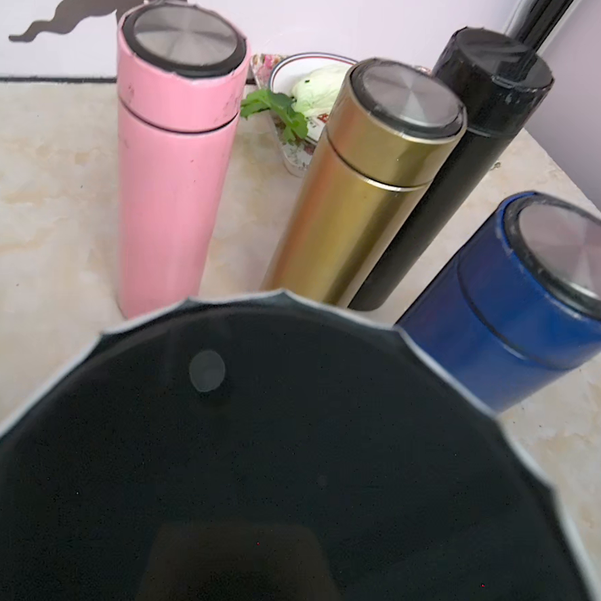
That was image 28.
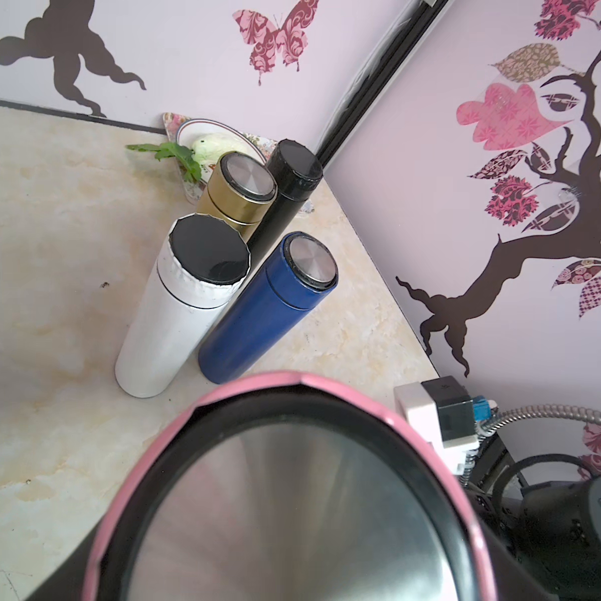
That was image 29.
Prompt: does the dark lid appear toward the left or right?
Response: left

